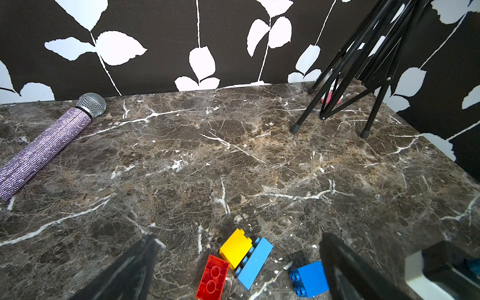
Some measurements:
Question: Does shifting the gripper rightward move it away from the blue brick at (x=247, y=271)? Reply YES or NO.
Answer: NO.

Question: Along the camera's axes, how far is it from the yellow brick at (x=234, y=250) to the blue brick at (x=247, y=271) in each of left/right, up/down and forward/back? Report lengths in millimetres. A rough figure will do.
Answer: Right: 19 millimetres, then down: 19 millimetres, then back: 13 millimetres.

